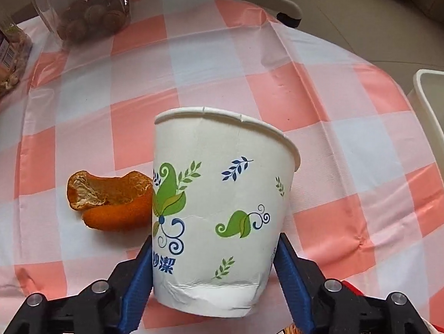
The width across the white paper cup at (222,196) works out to six centimetres.
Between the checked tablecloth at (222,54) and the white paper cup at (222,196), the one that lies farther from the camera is the checked tablecloth.
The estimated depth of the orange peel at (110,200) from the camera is fifteen centimetres.
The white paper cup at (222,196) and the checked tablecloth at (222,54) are fifteen centimetres apart.
